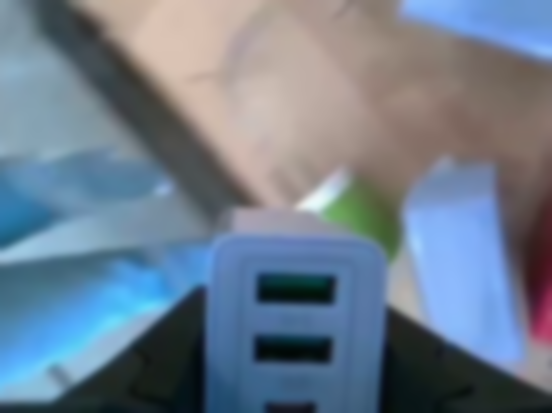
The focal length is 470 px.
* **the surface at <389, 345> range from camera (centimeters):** 7.6
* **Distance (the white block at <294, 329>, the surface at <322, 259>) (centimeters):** 1.1
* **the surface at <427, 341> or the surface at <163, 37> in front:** surface at <427, 341>
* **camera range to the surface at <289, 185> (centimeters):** 21.9
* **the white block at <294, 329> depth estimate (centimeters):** 7.0
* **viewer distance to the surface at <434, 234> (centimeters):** 15.2
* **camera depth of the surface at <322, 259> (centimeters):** 6.9
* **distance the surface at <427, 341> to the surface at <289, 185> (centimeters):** 14.6
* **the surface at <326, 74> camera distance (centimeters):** 19.6
